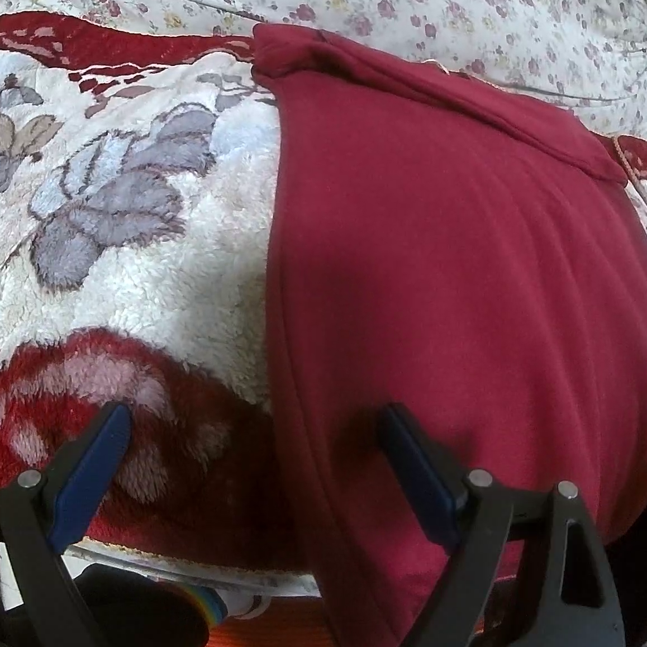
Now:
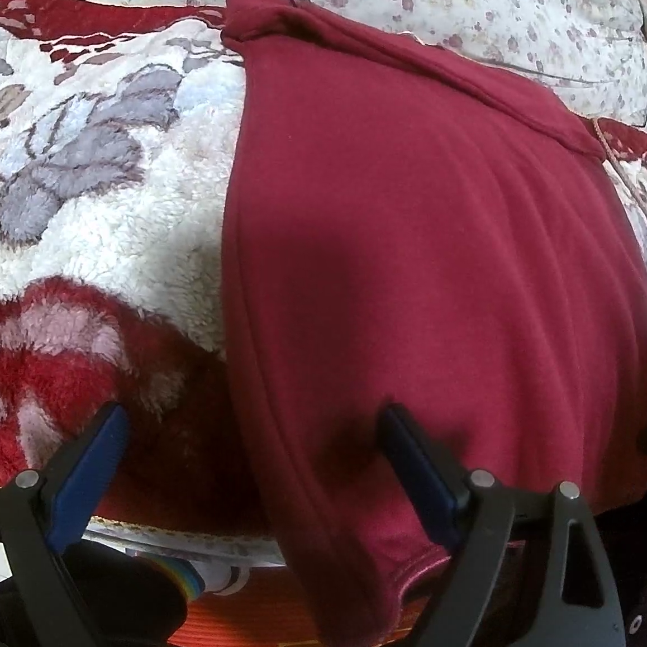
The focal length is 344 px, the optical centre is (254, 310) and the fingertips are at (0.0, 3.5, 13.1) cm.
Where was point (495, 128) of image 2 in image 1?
[522, 164]
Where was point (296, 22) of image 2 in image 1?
[325, 57]
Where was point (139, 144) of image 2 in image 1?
[178, 193]
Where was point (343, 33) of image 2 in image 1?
[372, 68]
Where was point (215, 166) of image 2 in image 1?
[255, 216]
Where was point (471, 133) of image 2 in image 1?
[499, 171]
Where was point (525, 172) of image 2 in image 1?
[551, 211]
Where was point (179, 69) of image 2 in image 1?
[212, 108]
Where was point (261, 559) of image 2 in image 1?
[287, 590]
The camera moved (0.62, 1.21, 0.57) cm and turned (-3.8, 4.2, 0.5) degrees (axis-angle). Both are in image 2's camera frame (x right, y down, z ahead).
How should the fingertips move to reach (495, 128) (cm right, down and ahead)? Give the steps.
In image 1: (522, 164)
Lens distortion: too large to triangulate
Depth ≈ 18.8 cm
Right of the camera ≈ 18.6 cm
Down from the camera ≈ -14.1 cm
From the fingertips = (right, down, depth) - fingertips = (18.6, -14.1, 18.8) - (0.0, 3.5, 13.1) = (18.6, -17.6, 5.7) cm
Would the fingertips close on that exact spot? no
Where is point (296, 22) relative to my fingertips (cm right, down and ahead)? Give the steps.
In image 1: (325, 57)
Lens distortion: too large to triangulate
Depth ≈ 19.1 cm
Right of the camera ≈ 3.2 cm
Down from the camera ≈ -21.9 cm
From the fingertips = (right, down, depth) - fingertips = (3.2, -21.9, 19.1) - (0.0, 3.5, 13.1) = (3.2, -25.4, 6.0) cm
Would the fingertips close on that exact spot? no
